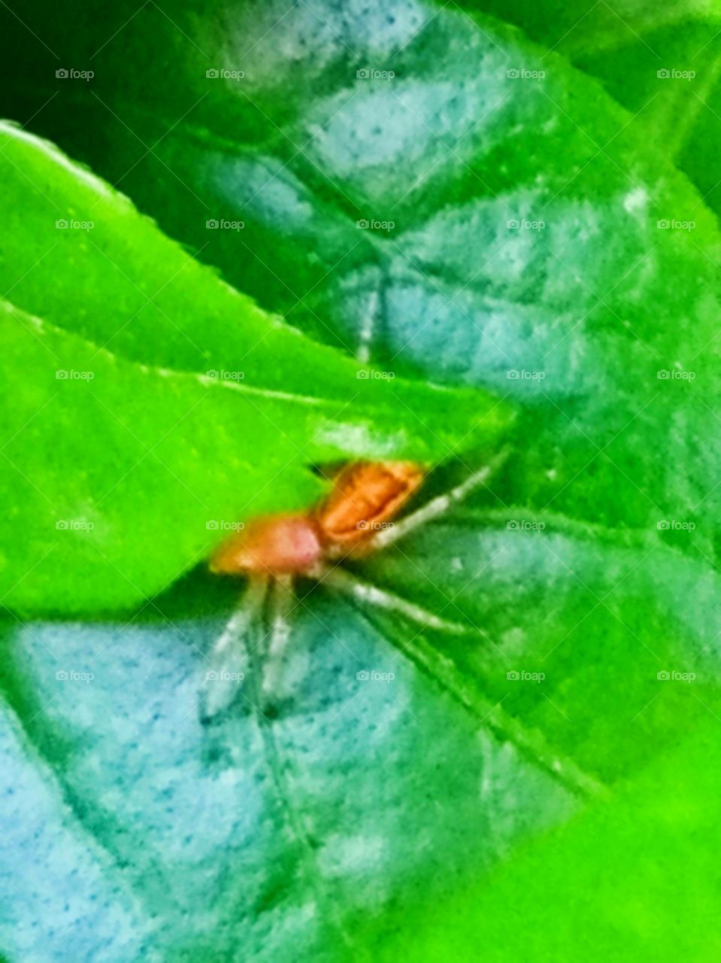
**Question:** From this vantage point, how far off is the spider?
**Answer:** ~1.3 inches

